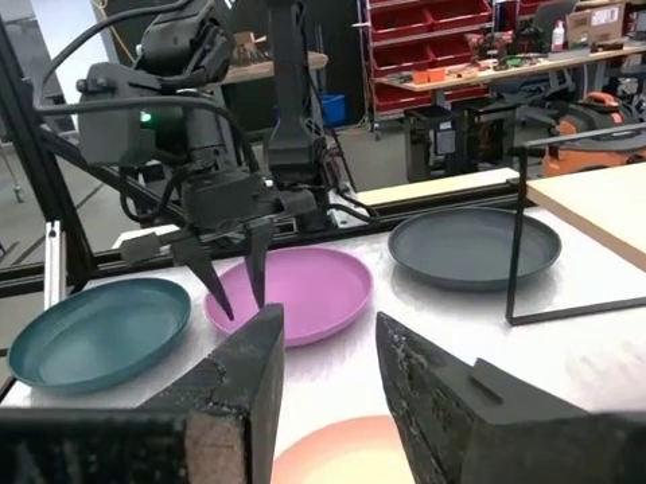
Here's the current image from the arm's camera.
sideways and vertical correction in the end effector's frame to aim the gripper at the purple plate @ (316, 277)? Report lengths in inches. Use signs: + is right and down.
1.3, 6.9
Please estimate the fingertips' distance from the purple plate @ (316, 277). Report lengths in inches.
17.3
